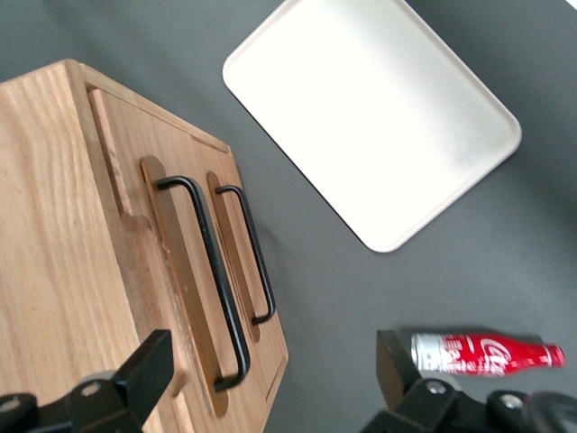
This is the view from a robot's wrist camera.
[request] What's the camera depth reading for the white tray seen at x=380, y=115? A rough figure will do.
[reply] about 20 in
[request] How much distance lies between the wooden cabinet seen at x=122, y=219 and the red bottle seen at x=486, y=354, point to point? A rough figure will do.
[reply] about 19 in
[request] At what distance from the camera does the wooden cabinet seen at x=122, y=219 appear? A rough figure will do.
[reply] about 9 in
